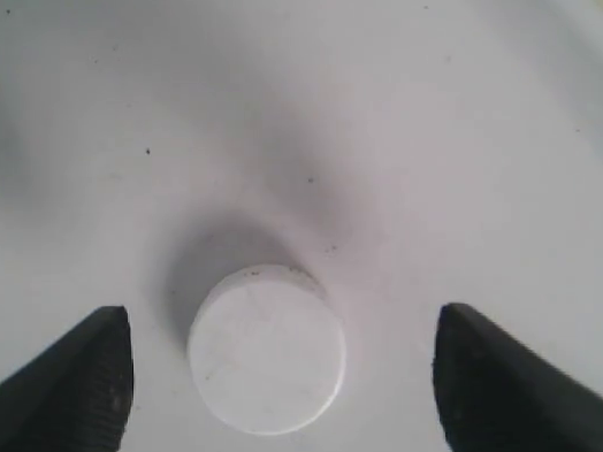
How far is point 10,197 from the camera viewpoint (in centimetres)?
15.7

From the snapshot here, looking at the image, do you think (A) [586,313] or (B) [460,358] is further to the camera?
(A) [586,313]

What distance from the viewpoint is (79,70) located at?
6.00 inches

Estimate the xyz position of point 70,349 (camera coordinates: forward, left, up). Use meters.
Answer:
(0.096, 0.039, -0.021)

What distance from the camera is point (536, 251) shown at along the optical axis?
157 millimetres

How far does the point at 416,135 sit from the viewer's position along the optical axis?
0.153 m

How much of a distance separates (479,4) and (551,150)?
4.3cm

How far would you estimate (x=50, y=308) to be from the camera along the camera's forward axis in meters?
0.161

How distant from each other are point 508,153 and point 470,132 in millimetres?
11

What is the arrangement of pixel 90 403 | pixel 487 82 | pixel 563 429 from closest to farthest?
pixel 563 429
pixel 90 403
pixel 487 82

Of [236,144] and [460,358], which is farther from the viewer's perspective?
[236,144]

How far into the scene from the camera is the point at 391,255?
0.158 meters

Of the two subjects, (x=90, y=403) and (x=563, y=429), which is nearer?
(x=563, y=429)

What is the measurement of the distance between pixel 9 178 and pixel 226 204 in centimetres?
6.1

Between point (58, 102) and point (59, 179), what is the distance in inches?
0.84

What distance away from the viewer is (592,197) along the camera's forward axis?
15.5 centimetres

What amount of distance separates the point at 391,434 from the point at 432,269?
0.155 ft

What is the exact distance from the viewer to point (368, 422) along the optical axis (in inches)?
6.43

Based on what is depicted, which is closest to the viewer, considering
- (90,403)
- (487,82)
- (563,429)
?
(563,429)

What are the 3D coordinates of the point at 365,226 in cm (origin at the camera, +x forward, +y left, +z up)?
(15.7, -1.8, 0.0)

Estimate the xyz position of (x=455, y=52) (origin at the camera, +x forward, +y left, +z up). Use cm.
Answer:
(15.0, -4.1, 4.6)

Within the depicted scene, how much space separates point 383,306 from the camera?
0.159 meters

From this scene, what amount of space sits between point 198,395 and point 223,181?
2.40 inches
